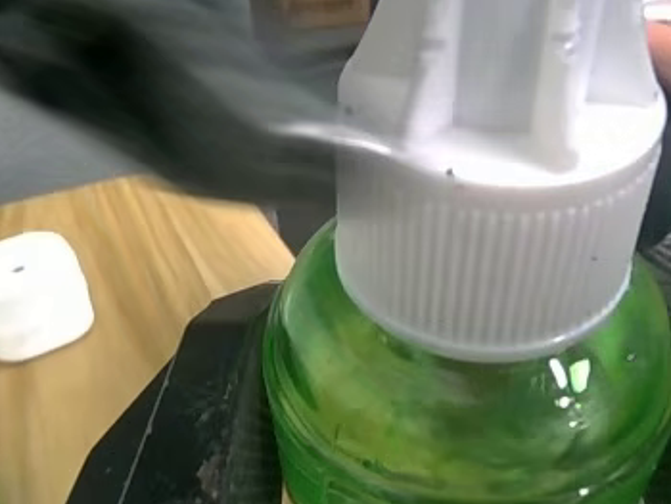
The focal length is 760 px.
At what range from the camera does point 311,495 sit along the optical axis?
7.1 cm

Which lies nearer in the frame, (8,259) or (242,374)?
(242,374)

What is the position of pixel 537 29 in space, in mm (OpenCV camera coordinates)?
(14, -16, 53)

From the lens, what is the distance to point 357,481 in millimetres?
65

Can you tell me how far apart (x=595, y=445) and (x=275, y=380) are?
0.096ft

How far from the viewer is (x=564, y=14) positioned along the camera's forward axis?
2.05 inches

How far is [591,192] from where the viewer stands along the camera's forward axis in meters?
0.054

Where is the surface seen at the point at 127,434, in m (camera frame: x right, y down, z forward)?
(-0.018, 0.015, 0.066)

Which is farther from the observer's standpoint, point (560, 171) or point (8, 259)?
point (8, 259)

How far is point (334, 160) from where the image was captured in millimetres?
60

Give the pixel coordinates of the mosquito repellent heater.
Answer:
[10,297]

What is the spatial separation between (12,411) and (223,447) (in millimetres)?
322

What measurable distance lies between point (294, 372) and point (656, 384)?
0.107 ft

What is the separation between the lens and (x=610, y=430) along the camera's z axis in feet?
0.210

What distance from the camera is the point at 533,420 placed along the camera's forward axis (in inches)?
2.43

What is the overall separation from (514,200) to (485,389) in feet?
0.055

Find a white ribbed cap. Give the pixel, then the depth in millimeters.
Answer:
(503, 81), 54 millimeters

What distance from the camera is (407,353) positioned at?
0.204 feet
